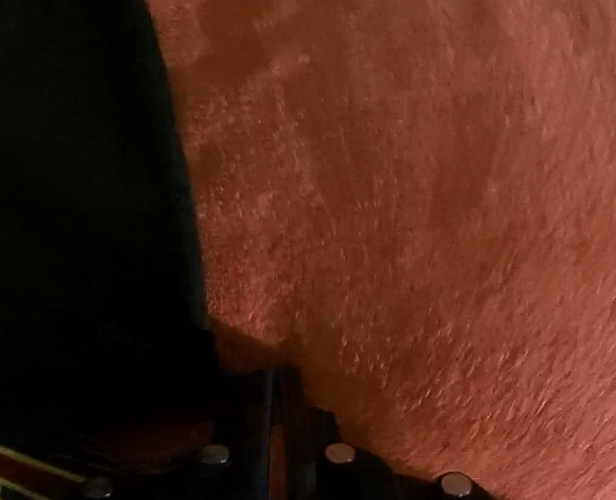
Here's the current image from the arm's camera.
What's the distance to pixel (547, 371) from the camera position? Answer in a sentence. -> It's about 9.7 centimeters away.
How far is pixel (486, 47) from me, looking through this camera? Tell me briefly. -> Roughly 11.2 centimeters from the viewpoint.
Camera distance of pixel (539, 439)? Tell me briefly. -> Depth: 9.4 centimeters.
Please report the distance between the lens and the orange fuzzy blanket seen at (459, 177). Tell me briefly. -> 10.9 centimeters, roughly.
